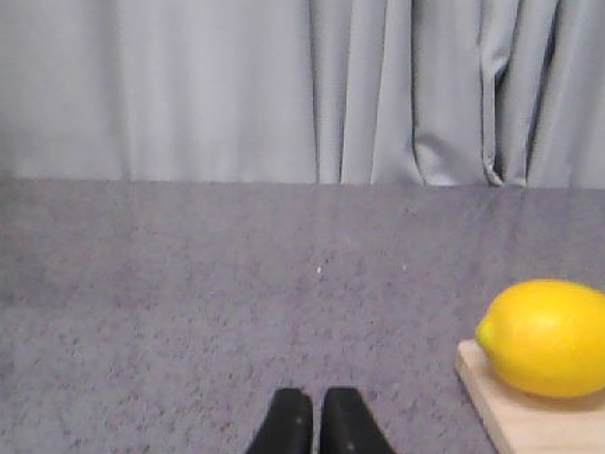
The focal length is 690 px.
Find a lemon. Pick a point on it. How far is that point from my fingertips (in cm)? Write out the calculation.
Where the fingertips would meet: pixel (315, 437), depth ≈ 11.6 cm
Lemon: pixel (555, 338), depth ≈ 36.0 cm
Forward = object depth - fingertip depth = 36.0 - 11.6 = 24.4 cm
Right of the fingertips ≈ 12.4 cm
Down from the fingertips ≈ 1.7 cm
Distance = sqrt(forward^2 + right^2 + down^2) = sqrt(24.4^2 + 12.4^2 + 1.7^2) = 27.4 cm
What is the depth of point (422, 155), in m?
0.755
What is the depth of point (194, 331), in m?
0.471
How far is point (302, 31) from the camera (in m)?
0.679
